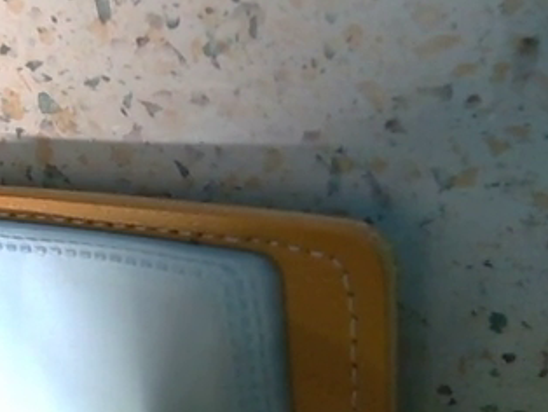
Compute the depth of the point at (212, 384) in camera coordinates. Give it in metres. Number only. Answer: 0.083
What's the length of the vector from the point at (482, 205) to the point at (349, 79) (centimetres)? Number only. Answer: 2.0
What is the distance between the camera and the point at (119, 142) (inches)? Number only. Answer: 3.5
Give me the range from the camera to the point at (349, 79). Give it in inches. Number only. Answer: 2.9
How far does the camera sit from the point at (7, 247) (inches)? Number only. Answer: 3.5
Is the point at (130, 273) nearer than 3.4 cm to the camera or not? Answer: no
